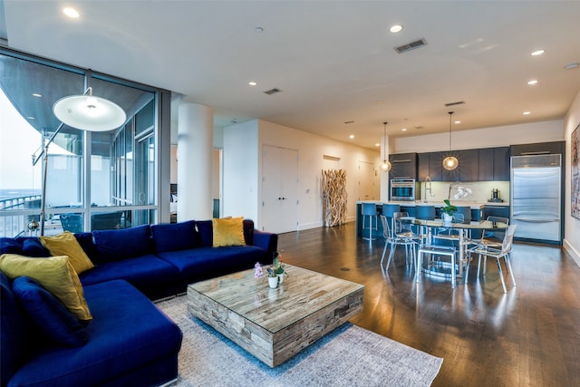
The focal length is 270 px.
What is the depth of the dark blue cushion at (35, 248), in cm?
248.2
